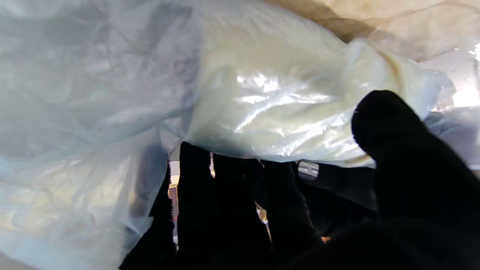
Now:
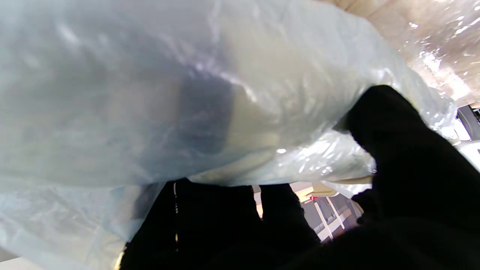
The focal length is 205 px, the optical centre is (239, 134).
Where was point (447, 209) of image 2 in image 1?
on the gripper
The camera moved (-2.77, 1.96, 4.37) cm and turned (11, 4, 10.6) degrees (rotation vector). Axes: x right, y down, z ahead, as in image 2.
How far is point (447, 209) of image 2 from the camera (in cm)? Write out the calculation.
Same point in image 1: it moves with the camera, so can't triangulate
Depth ≈ 5.1 cm
